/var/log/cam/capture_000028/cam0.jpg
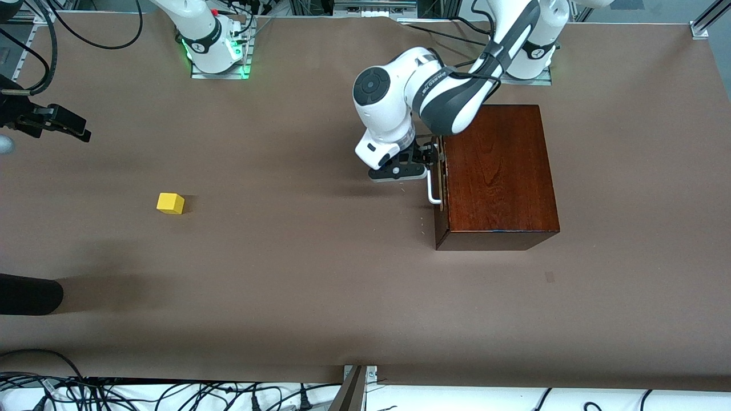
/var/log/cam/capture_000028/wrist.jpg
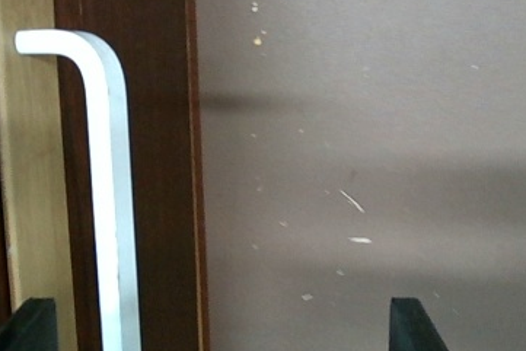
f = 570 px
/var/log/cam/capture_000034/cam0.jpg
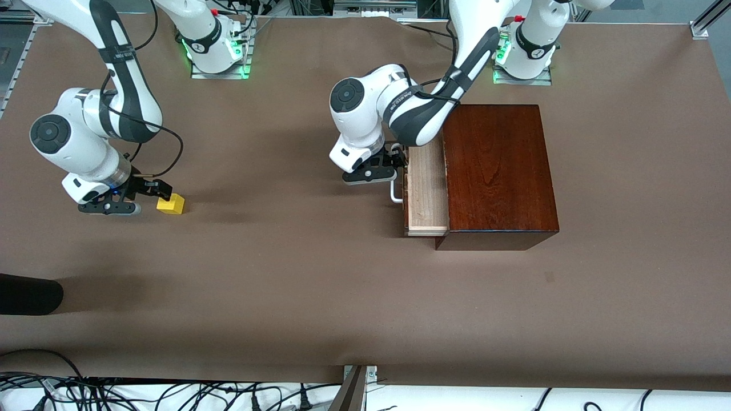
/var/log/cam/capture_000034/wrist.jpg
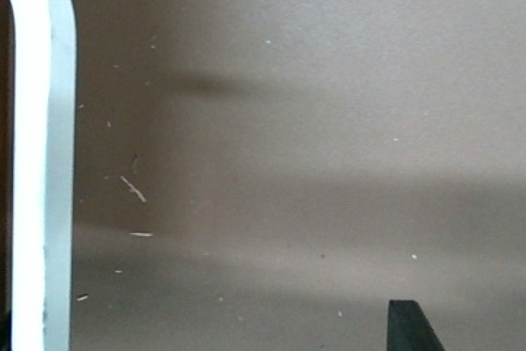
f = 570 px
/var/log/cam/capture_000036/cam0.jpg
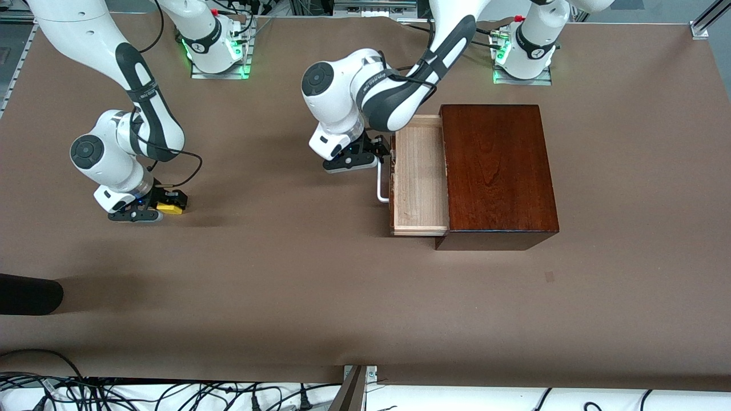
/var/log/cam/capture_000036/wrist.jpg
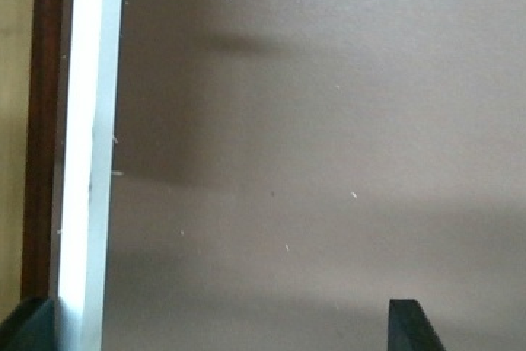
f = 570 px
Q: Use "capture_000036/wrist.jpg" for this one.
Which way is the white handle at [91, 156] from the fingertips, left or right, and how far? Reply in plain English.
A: Best guess: 3.2 centimeters to the left.
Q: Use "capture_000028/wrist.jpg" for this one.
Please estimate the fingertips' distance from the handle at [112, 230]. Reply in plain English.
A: About 4.4 centimeters.
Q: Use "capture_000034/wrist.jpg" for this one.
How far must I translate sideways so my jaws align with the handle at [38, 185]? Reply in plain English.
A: I'd say 3.2 centimeters to the left.
